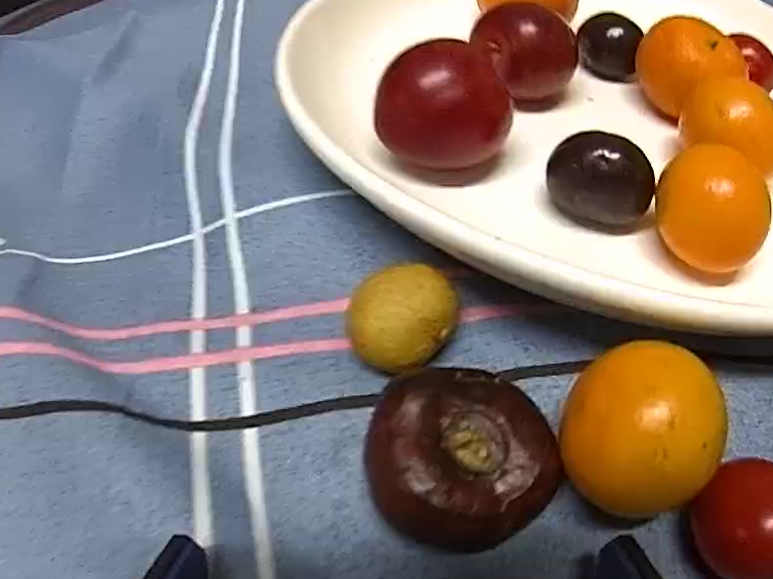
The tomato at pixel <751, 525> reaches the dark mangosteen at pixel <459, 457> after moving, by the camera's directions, 2.3 inches left, 0.5 inches up and 0.7 inches forward.
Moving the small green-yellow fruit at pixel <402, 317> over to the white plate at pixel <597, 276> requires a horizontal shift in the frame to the right.
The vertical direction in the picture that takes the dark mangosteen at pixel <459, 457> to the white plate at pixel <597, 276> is up.
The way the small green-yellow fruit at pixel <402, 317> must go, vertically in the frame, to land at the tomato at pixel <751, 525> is down.
